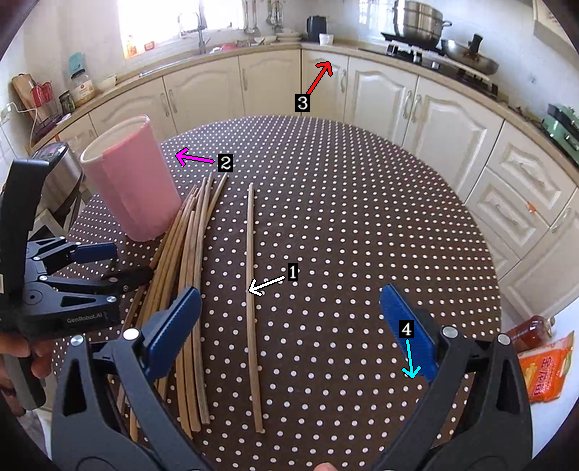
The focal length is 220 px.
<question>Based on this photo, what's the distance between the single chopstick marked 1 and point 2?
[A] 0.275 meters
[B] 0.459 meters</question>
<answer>[A]</answer>
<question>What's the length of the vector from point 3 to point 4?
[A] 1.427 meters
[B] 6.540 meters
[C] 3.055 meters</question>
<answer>[A]</answer>
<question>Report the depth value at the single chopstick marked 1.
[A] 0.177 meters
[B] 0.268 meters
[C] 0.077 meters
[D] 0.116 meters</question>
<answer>[A]</answer>
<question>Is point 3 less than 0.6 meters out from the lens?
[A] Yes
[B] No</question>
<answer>[B]</answer>
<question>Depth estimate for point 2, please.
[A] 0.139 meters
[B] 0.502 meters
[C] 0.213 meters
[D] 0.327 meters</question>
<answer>[D]</answer>
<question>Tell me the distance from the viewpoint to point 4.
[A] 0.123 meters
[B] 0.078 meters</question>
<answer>[A]</answer>
